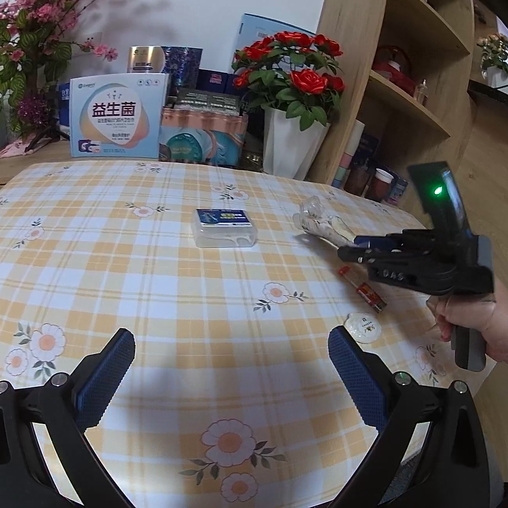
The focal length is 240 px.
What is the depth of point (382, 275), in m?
0.180
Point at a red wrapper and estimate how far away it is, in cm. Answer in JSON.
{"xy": [364, 289], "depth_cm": 28.4}
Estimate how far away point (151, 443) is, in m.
0.126
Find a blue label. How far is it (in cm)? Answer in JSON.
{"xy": [223, 217], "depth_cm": 30.6}
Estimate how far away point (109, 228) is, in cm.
28.8
